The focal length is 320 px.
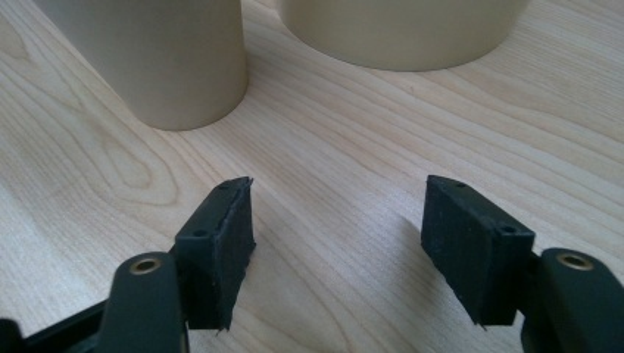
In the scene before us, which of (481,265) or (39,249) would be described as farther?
(39,249)

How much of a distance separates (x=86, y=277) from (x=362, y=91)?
0.410 ft

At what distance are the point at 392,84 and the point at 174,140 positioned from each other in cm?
9.8

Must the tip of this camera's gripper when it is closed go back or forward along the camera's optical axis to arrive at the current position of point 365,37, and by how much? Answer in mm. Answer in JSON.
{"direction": "forward", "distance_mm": 25}

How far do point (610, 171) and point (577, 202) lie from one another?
22 mm

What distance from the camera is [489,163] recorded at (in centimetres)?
12.3

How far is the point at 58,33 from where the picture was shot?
16.3 centimetres

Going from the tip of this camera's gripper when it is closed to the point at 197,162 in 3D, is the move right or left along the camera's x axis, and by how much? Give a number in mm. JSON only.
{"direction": "left", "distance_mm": 52}

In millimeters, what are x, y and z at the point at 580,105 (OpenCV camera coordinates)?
(118, -32, 139)

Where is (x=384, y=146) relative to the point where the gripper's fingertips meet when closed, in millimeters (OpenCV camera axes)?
(21, -21, 15)

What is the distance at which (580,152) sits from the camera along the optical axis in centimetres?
12.6

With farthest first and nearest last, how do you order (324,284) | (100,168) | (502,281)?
(100,168) → (324,284) → (502,281)

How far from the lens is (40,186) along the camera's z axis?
11.7 centimetres

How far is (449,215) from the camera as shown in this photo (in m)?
0.079

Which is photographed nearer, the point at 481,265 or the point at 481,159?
the point at 481,265

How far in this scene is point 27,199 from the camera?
0.376 feet

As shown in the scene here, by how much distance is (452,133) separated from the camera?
131 millimetres

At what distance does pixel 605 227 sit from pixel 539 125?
0.046m

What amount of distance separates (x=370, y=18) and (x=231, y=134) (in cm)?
7.4

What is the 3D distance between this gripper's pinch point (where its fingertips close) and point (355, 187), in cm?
1.0

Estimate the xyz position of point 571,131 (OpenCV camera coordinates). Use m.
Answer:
(0.108, -0.019, 0.131)

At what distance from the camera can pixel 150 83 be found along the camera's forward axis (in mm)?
108

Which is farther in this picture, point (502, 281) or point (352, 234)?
point (352, 234)

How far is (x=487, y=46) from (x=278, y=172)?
11.7 cm

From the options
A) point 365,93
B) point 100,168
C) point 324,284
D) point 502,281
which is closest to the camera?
point 502,281

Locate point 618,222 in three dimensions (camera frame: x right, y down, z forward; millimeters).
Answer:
(107, 16, 110)

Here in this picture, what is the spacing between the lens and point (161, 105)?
0.118 meters
